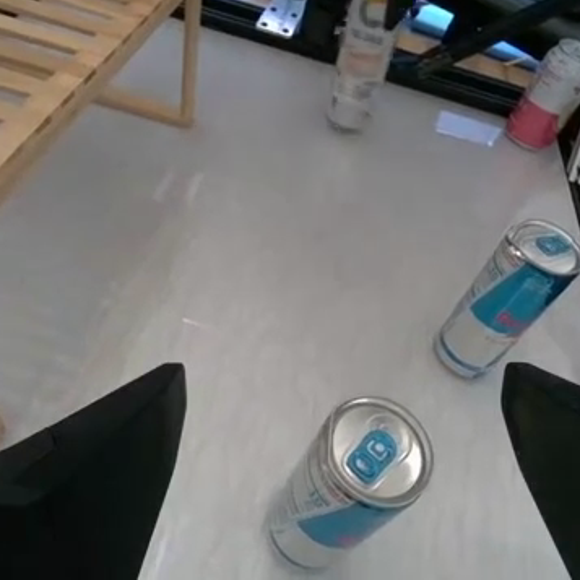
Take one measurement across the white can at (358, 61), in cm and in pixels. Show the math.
Actual size ≈ 5.4 cm
Edges: (338, 57), (387, 68)
Size in the image = √((387 − 338)² + (68 − 57)²) = 50 px
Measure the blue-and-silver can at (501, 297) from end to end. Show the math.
Actual size ≈ 13.6 cm
Edges: (444, 361), (563, 230)
Size in the image = √((563 − 444)² + (361 − 230)²) = 177 px
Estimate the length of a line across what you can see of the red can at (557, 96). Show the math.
Actual size ≈ 5.9 cm
Edges: (534, 80), (574, 108)
Size in the image = √((574 − 534)² + (108 − 80)²) = 49 px
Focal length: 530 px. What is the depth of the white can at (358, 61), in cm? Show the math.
Distance = focal length × actual size ÷ size in the image = 530 × 5.4 ÷ 50 = 57.2 cm
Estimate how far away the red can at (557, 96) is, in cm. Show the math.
Distance = focal length × actual size ÷ size in the image = 530 × 5.9 ÷ 49 = 63.8 cm
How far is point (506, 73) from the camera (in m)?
0.785
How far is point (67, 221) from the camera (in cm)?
44.9
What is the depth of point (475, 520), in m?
0.360
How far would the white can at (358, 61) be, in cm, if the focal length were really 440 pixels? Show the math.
Distance = focal length × actual size ÷ size in the image = 440 × 5.4 ÷ 50 = 47.5 cm
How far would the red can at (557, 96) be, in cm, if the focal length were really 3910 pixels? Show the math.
Distance = focal length × actual size ÷ size in the image = 3910 × 5.9 ÷ 49 = 470.8 cm
